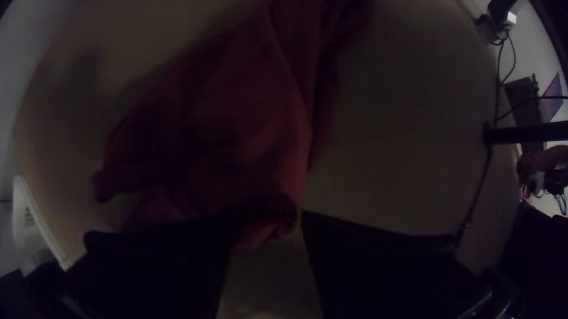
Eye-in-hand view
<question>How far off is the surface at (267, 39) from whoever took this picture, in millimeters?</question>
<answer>152 millimeters.</answer>
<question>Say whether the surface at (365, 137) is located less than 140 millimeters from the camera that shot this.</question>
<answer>No.</answer>
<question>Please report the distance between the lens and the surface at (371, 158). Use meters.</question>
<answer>0.184 meters.</answer>
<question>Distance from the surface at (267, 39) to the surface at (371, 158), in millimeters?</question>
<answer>147 millimeters.</answer>
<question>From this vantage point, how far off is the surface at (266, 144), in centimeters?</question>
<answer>15.2 centimeters.</answer>
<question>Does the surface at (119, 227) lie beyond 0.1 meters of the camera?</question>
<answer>Yes.</answer>
